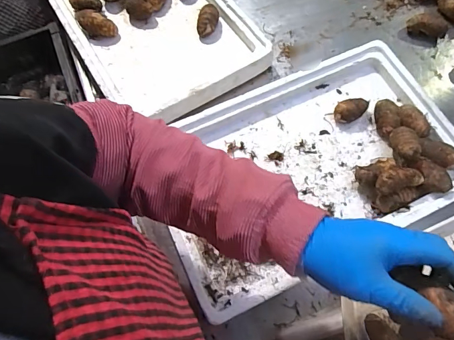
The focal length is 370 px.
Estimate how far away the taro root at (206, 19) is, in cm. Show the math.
Edge pixels: (211, 4), (203, 39)
True size ~ 6.9 cm
Size in the image = sqrt((211 - 203)**2 + (39 - 4)**2) = 36 px
Distance = focal length * true size / size in the image = 370 * 6.9 / 36 = 70.9 cm
